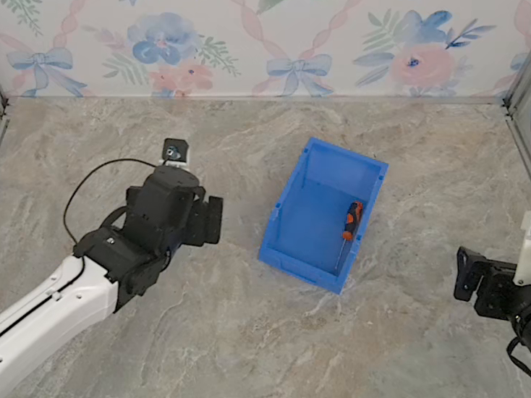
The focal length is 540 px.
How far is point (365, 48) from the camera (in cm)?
115.4
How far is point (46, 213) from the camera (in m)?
1.04
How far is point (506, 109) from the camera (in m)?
1.24
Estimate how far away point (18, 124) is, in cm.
118.5
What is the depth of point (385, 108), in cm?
121.1
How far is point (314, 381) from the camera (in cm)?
84.6
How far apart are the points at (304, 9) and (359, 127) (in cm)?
28.6
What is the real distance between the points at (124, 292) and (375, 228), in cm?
59.3
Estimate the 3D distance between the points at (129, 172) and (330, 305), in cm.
47.1
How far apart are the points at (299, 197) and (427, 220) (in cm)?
24.6
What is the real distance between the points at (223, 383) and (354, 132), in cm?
59.2
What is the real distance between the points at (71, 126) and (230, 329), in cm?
56.6
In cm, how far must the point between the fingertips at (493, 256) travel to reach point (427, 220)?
28.5
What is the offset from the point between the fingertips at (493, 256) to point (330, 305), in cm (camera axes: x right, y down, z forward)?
-19.0, 11.8, 18.1
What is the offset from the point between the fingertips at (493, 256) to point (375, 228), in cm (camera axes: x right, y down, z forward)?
-8.7, -0.3, 27.4
